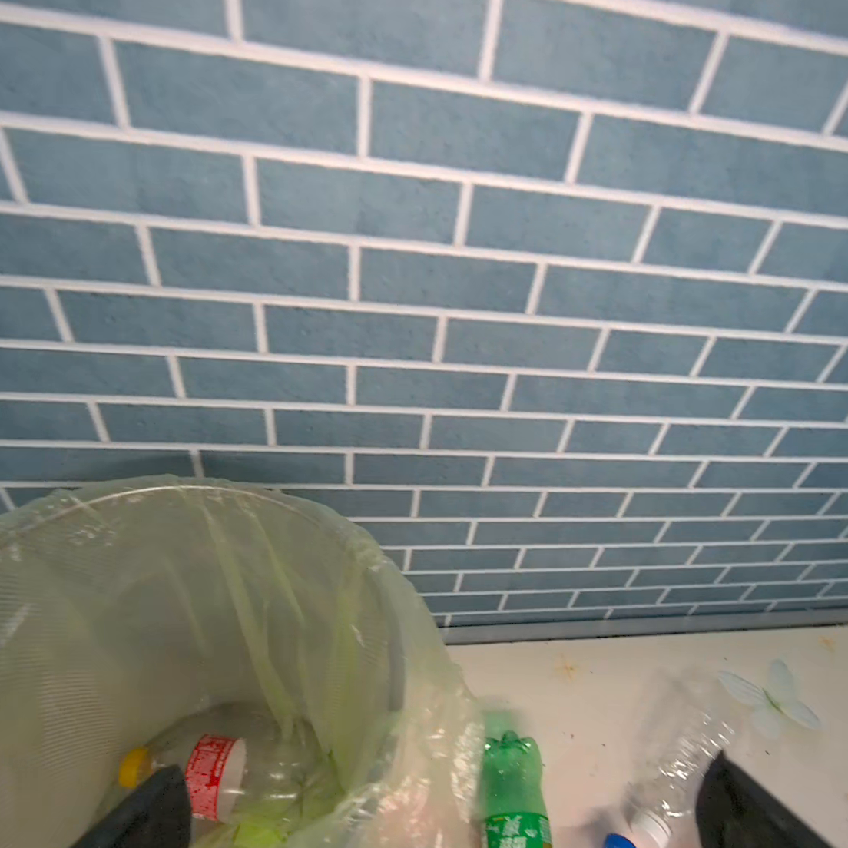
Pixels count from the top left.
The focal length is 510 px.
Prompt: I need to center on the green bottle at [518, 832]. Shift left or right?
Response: Right.

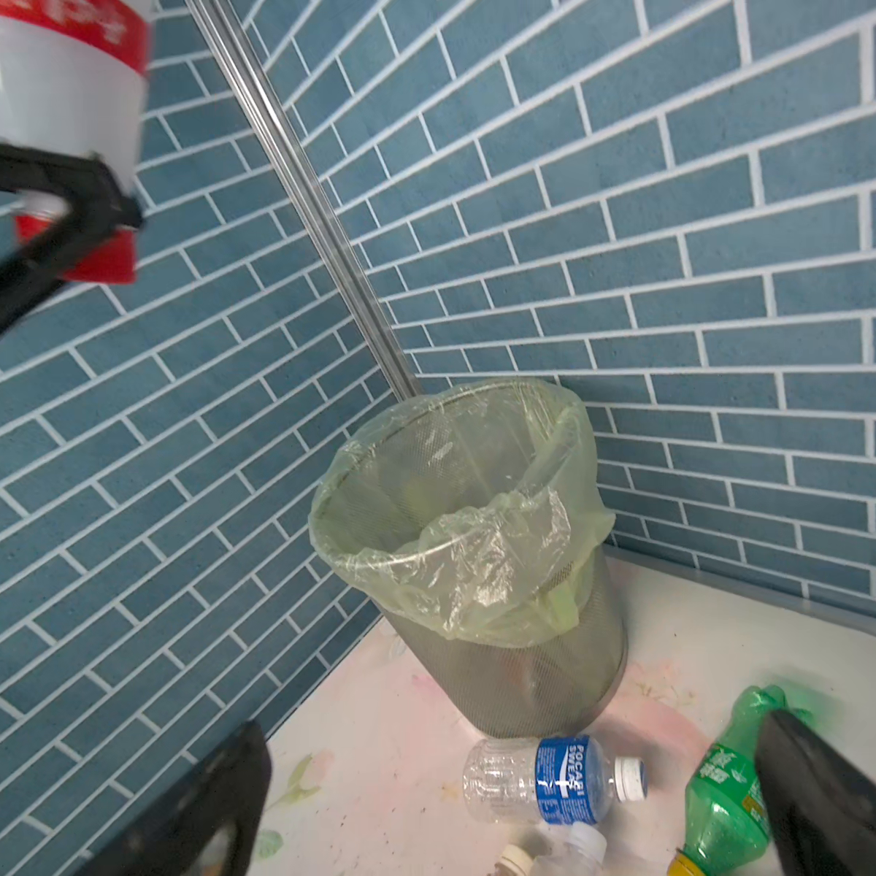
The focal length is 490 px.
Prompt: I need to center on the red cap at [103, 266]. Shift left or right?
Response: Left.

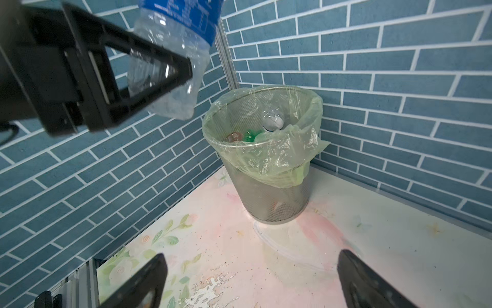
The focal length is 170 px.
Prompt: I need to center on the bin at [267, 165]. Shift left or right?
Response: Right.

